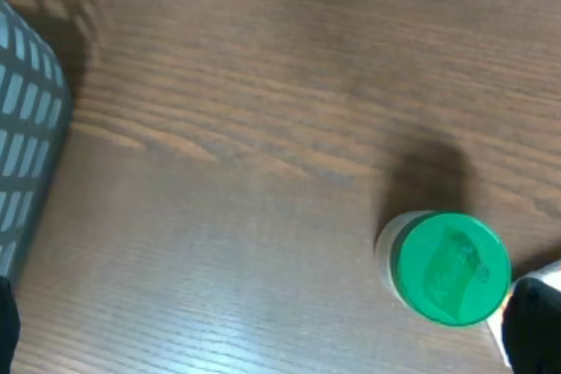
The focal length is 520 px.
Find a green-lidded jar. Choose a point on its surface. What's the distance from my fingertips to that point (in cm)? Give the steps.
Where the fingertips would meet: pixel (250, 307), depth ≈ 9.5 cm
Green-lidded jar: pixel (439, 251), depth ≈ 30.3 cm
Forward = object depth − fingertip depth = 30.3 − 9.5 = 20.8 cm
Right of the fingertips ≈ 10.9 cm
Down from the fingertips ≈ 4.0 cm
Straight-line distance = √(forward² + right² + down²) = √(20.8² + 10.9² + 4.0²) = 23.8 cm
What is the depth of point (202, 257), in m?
0.393
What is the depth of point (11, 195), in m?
0.328
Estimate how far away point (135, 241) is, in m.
0.398
